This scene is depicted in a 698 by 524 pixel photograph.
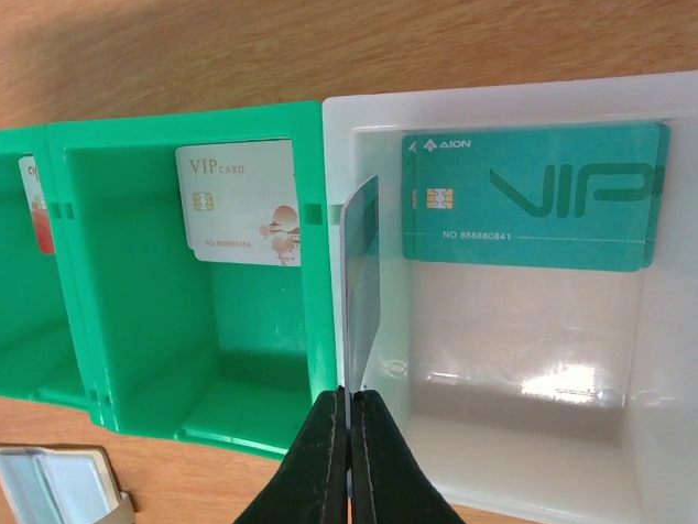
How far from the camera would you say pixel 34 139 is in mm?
174

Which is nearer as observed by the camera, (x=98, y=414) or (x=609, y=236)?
(x=609, y=236)

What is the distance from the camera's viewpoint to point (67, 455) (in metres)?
0.358

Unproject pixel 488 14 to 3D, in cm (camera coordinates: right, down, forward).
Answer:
(5.7, -10.1, 17.5)

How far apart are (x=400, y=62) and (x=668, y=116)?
0.386ft

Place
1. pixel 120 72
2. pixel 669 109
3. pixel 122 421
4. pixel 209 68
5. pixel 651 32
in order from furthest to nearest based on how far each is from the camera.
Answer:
1. pixel 120 72
2. pixel 209 68
3. pixel 122 421
4. pixel 651 32
5. pixel 669 109

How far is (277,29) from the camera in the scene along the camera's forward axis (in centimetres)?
20.7

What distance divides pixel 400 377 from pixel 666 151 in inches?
5.85

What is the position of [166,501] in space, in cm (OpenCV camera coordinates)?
(-14.3, 18.7, 33.6)

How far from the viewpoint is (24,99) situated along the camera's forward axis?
0.278 metres

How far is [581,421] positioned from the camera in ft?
0.671

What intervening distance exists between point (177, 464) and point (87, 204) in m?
0.225

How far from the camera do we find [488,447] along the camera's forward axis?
20.8cm

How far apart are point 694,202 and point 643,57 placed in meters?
0.063

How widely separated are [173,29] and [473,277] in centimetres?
20.2

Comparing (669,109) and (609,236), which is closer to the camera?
(669,109)

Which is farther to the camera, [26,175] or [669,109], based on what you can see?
[26,175]

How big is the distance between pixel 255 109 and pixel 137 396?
0.502 ft

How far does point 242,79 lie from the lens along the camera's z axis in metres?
0.220

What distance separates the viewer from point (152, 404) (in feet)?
0.717

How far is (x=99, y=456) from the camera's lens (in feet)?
1.130

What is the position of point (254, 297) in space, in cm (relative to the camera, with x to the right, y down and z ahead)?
(-5.4, 2.1, 24.9)

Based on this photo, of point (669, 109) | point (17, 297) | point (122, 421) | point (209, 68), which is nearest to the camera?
point (669, 109)
